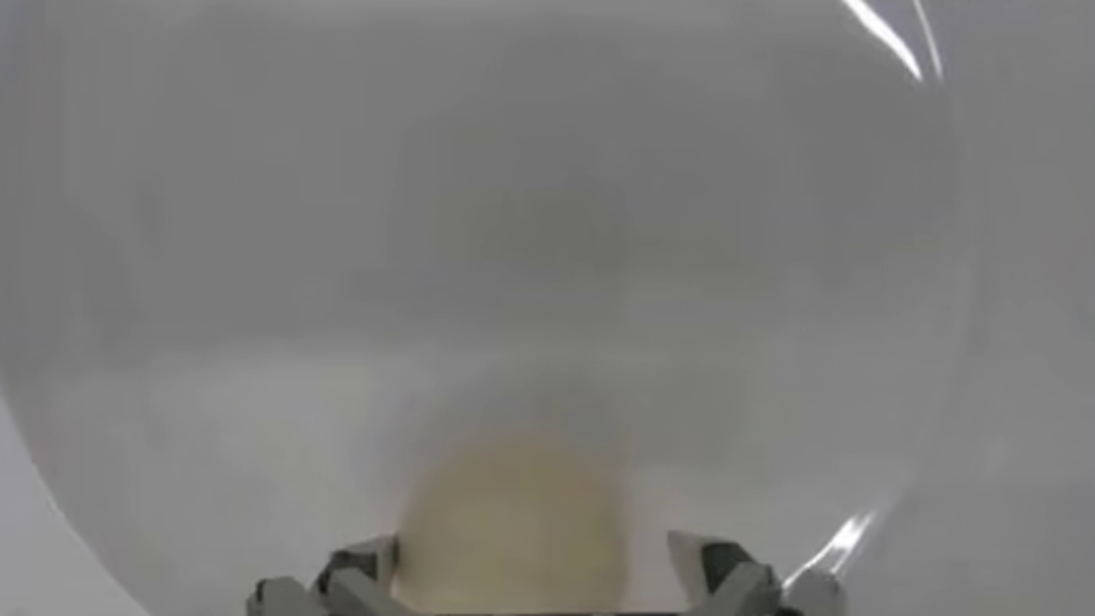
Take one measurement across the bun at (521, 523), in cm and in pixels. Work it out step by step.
Physical size ≈ 7.8 cm
Endpoints: (400, 523), (624, 523)
Size in pixels = 624 - 400 = 224 px
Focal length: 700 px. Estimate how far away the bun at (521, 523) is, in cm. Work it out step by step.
Depth = focal length · physical size / size in pixels = 700 · 7.8 / 224 = 24.4 cm
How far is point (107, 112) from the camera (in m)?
0.200
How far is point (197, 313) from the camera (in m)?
0.213
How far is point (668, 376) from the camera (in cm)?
24.0
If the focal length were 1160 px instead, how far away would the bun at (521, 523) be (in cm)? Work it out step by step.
Depth = focal length · physical size / size in pixels = 1160 · 7.8 / 224 = 40.4 cm
